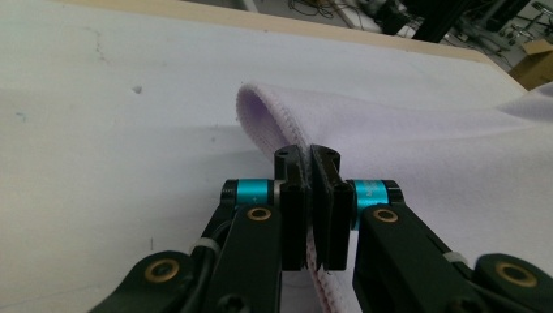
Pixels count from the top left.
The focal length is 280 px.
> Roughly how far is the surface at (239, 202) from the stitched hem near (287, 123) in the actual scene? Report lengths in inches.
around 2.4 inches
> the stitched hem near (287, 123) further from lens than the surface at (13, 54)
Write 1 for yes and 0 for no.
0
> Find the distance between the surface at (244, 232) and the camera. Report lengths in inches.
around 2.6 inches
> Which is nearest the camera out of the surface at (470, 299) and the surface at (240, 144)?
the surface at (470, 299)
> Depth estimate for the surface at (217, 20), please. Report lengths in inches.
around 10.5 inches
